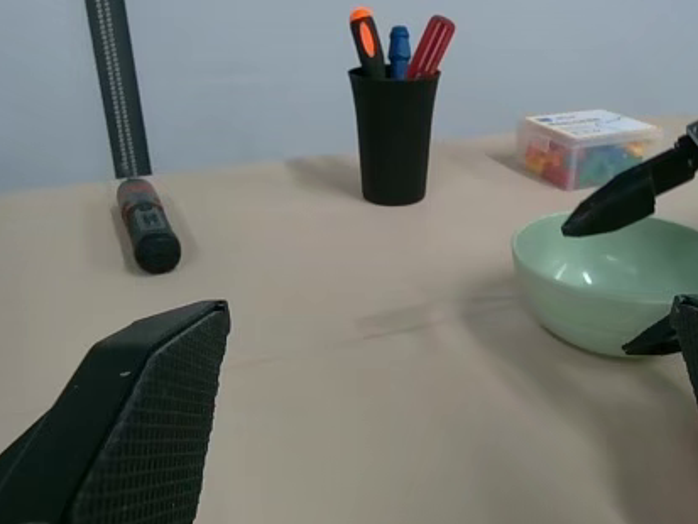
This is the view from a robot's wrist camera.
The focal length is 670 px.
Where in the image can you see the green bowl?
(577, 288)
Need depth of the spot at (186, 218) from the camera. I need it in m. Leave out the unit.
0.614
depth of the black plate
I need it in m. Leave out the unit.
no black plate visible
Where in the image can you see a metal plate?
metal plate not visible
